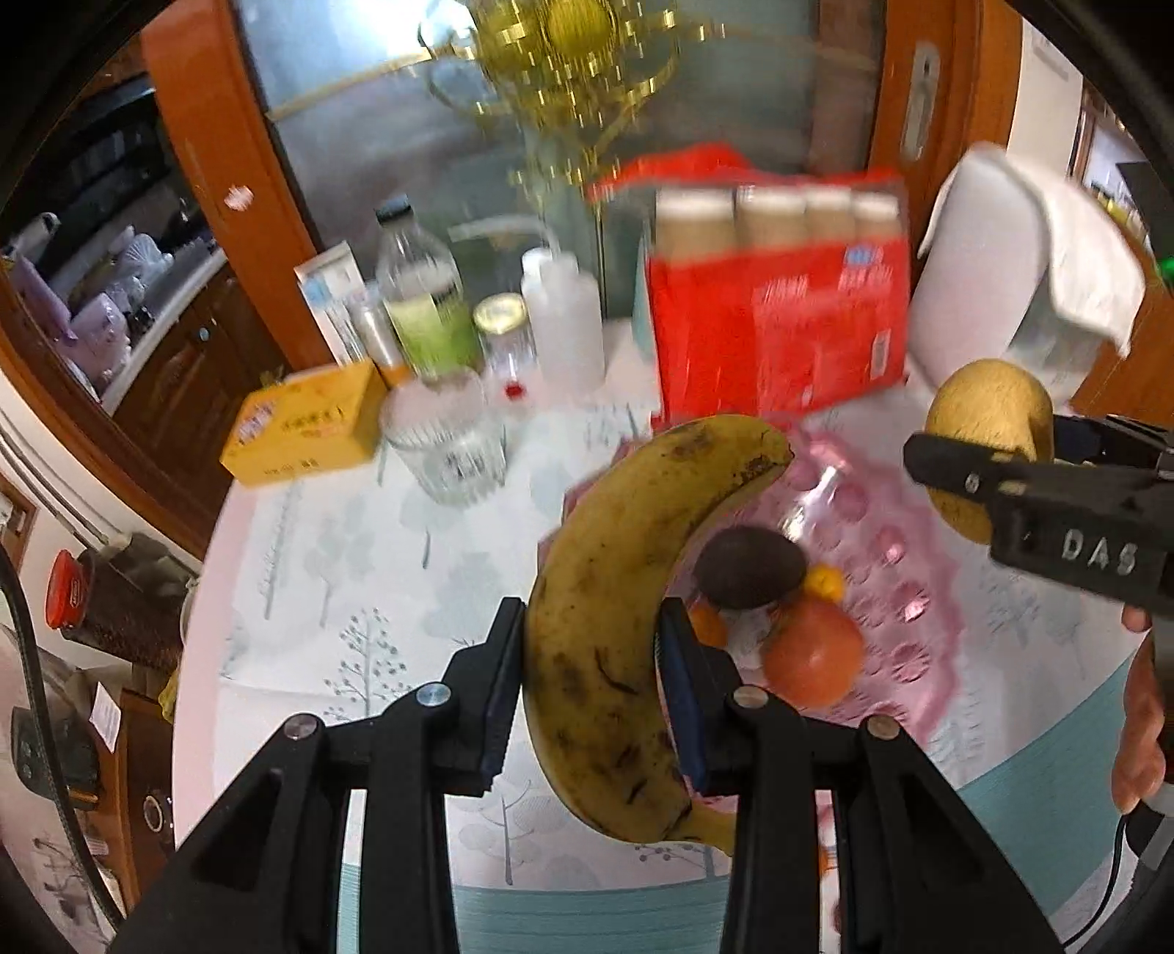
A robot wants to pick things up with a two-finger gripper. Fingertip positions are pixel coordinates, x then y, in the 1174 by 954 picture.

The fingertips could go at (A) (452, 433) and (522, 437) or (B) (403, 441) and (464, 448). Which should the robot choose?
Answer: A

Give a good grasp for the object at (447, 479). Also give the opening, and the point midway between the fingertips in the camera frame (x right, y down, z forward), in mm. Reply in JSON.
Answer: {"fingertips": [[394, 459], [495, 406]], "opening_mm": 90, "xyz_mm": [-108, -50, 335]}

